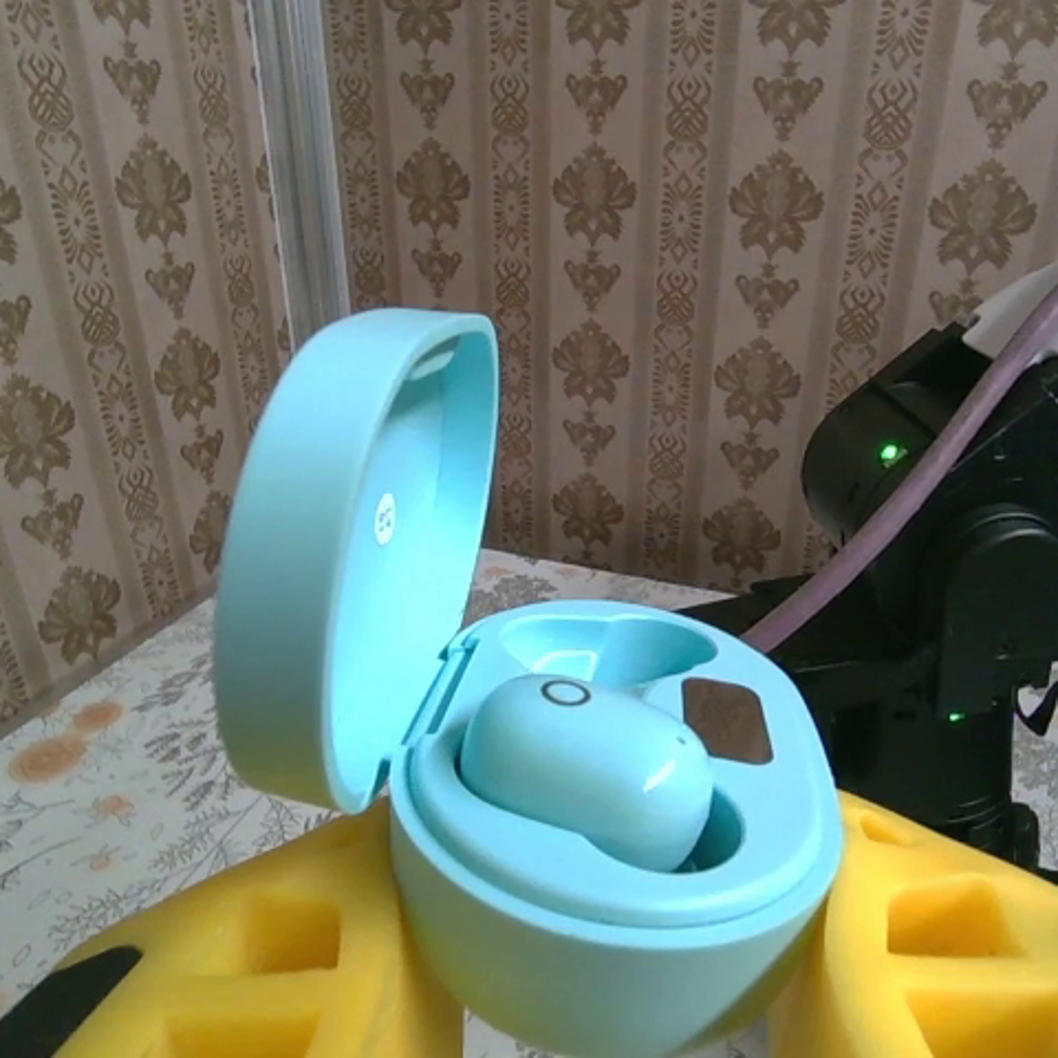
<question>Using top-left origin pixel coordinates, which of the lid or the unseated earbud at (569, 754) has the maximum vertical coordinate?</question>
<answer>The unseated earbud</answer>
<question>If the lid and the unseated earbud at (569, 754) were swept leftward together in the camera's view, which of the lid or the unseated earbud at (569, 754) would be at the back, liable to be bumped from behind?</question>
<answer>The unseated earbud</answer>
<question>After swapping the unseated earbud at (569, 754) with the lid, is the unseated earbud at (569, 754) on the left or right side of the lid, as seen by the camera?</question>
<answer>Left</answer>
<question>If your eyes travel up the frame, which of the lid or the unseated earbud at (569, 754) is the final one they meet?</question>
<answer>The lid</answer>
